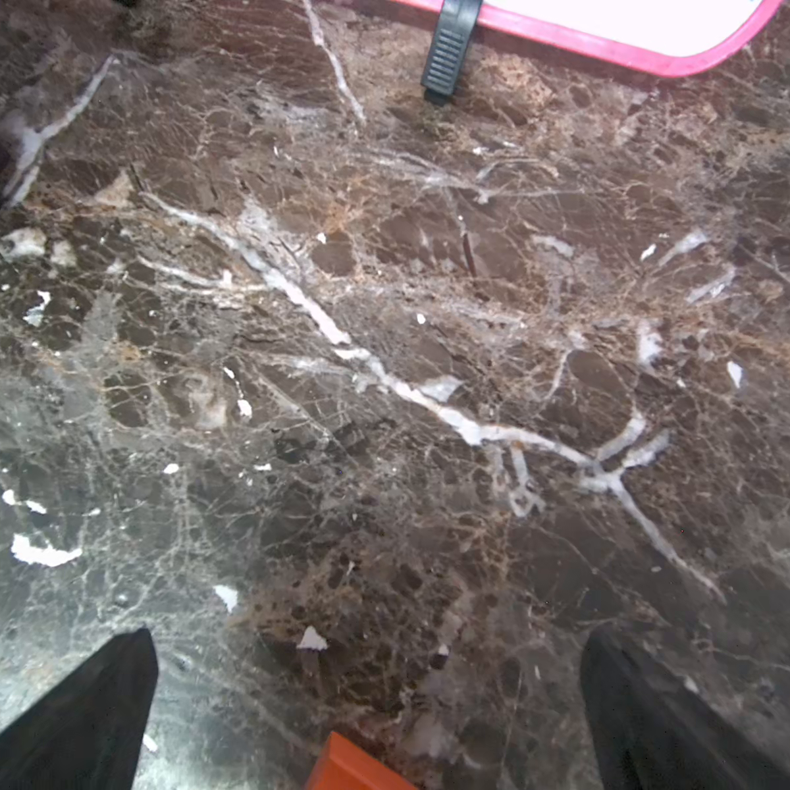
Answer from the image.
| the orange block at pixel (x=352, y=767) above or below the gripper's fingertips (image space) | below |
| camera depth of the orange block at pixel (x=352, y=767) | 11 centimetres |
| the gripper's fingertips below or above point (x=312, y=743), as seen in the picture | above |
